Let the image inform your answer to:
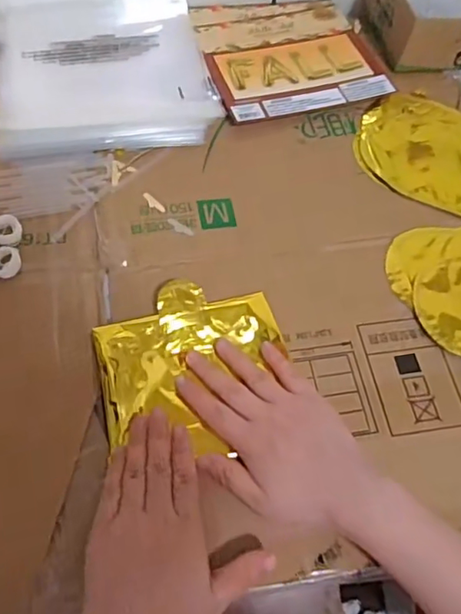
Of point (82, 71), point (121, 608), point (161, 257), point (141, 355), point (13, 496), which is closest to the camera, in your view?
point (121, 608)

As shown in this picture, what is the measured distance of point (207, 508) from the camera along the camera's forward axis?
0.404m

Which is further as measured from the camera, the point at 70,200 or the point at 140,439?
the point at 70,200

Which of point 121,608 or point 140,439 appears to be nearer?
point 121,608

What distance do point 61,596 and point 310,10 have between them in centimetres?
64.6

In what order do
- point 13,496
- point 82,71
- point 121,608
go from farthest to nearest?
point 82,71, point 13,496, point 121,608

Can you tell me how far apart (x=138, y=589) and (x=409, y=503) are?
0.595 feet

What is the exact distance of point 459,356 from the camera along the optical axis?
477 mm

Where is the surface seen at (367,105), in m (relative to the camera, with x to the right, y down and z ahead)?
(0.149, -0.222, 0.587)

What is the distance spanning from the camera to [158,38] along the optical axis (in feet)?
1.858

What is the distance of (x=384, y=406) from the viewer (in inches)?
18.02

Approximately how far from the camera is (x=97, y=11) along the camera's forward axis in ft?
1.866

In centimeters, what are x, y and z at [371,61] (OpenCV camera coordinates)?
(16.2, -28.3, 60.9)

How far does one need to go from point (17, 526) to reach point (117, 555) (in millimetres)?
76

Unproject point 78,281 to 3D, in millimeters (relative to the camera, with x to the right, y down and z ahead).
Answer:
(-131, -23, 461)

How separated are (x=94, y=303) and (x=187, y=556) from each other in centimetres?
19.8

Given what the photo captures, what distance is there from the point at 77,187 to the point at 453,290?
35.1 centimetres

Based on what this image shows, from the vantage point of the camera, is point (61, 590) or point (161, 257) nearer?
point (61, 590)

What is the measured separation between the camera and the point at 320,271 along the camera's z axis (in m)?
0.499

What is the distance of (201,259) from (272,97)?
0.210m

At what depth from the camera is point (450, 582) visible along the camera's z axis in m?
0.376

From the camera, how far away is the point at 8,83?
20.68 inches

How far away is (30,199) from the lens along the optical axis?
0.485m
